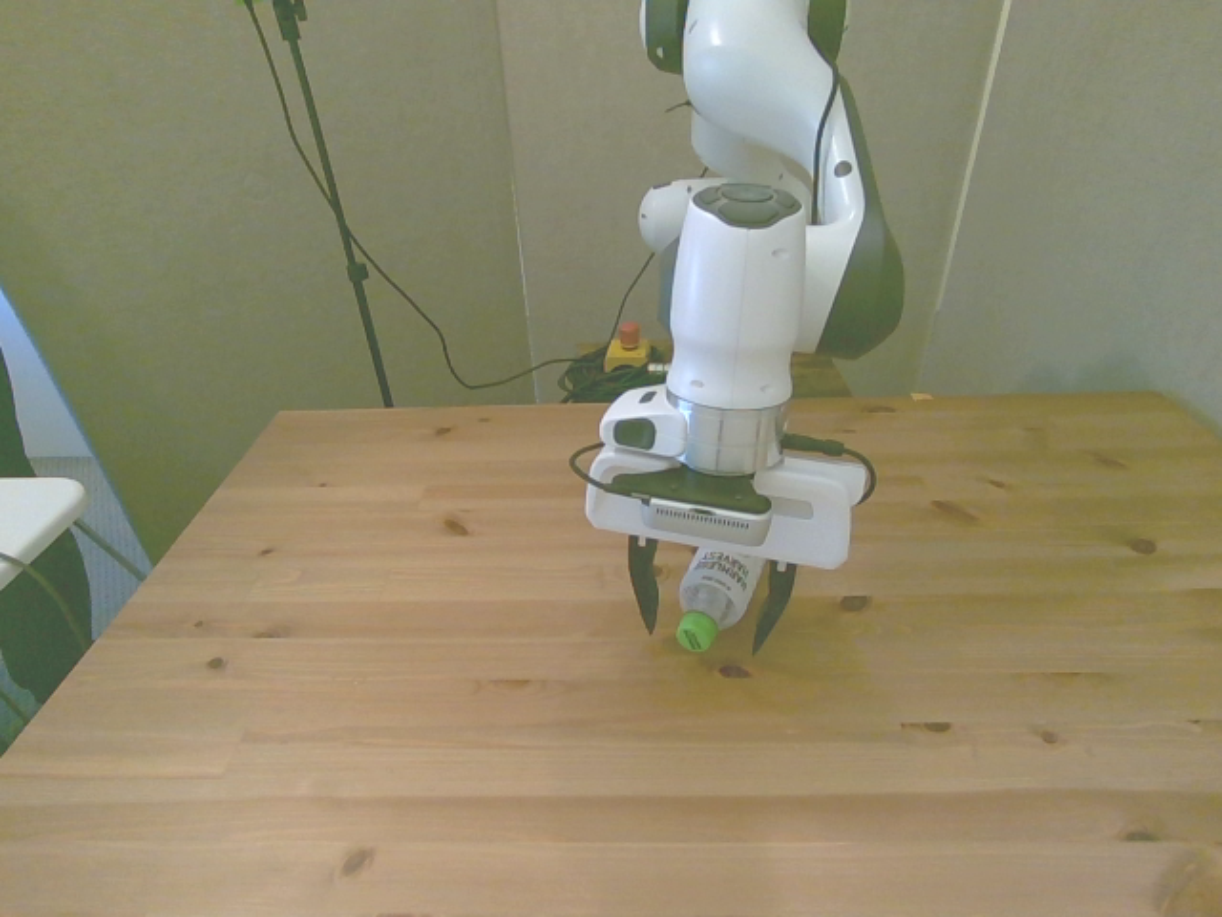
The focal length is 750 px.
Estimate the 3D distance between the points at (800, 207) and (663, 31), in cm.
41.1
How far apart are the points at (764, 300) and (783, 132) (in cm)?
25.5
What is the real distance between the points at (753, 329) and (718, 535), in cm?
16.6
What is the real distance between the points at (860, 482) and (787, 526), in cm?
5.9
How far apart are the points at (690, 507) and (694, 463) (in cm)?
5.2
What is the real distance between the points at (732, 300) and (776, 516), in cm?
16.5
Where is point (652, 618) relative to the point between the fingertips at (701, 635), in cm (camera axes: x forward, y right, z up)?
-0.5, -4.1, 1.5
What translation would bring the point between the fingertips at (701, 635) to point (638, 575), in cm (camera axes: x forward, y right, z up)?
-1.8, -5.3, 5.2
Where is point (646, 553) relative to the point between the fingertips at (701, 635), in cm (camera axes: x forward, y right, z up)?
-3.0, -4.7, 7.2
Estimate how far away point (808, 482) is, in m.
0.52
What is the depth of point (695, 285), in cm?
46.4
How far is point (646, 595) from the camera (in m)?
0.60
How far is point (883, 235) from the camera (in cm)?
53.5
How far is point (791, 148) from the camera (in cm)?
63.9
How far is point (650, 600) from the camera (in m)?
0.61
